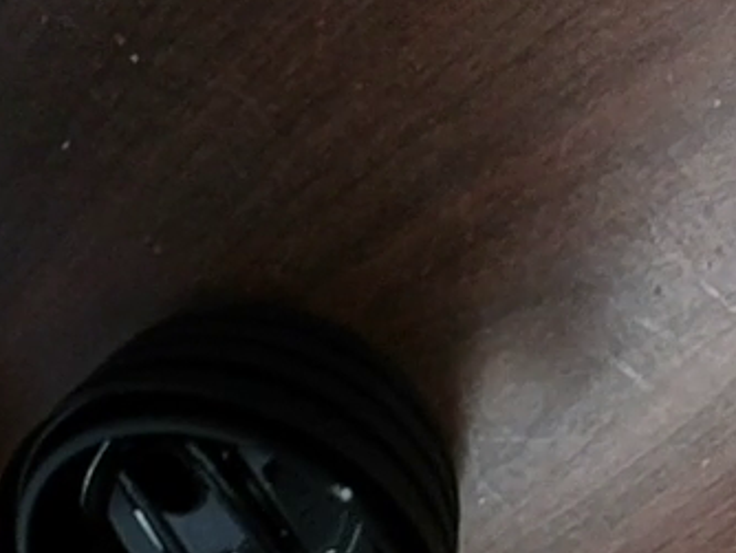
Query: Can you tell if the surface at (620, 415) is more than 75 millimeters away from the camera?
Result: yes
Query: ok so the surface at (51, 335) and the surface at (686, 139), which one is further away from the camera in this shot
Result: the surface at (51, 335)
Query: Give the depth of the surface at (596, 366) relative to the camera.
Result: 156 millimeters
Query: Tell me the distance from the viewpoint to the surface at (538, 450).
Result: 163 millimeters
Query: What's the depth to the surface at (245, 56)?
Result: 156 millimeters
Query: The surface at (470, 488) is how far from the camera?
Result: 168 millimeters
